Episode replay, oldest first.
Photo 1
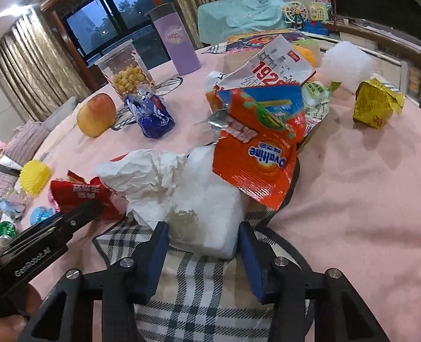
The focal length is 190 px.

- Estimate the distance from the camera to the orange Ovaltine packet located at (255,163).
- Looking through the camera, the orange Ovaltine packet located at (255,163) is about 0.121m away.
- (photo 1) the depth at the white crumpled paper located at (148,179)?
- Along the camera's viewing axis, the white crumpled paper located at (148,179) is 0.130m out.
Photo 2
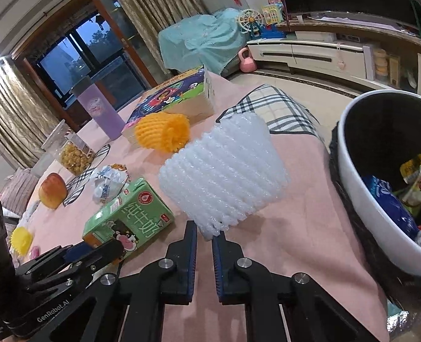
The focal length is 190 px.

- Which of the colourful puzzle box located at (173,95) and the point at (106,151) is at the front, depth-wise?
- Of the colourful puzzle box located at (173,95) and the point at (106,151), the shallower in depth is the colourful puzzle box located at (173,95).
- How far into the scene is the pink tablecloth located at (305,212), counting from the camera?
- The depth at the pink tablecloth located at (305,212) is 0.130m.
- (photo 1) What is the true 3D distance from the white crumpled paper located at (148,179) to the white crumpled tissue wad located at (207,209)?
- Taking depth into account, the white crumpled paper located at (148,179) and the white crumpled tissue wad located at (207,209) are 0.049m apart.
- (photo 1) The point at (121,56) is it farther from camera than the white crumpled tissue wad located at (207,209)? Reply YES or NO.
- YES
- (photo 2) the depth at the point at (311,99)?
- The camera sees the point at (311,99) at a depth of 1.032m.
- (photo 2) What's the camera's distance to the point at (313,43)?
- Measured from the camera, the point at (313,43) is 0.913m away.
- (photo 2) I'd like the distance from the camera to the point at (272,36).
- The point at (272,36) appears at a camera distance of 1.266m.
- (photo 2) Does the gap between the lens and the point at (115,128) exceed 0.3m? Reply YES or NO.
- YES
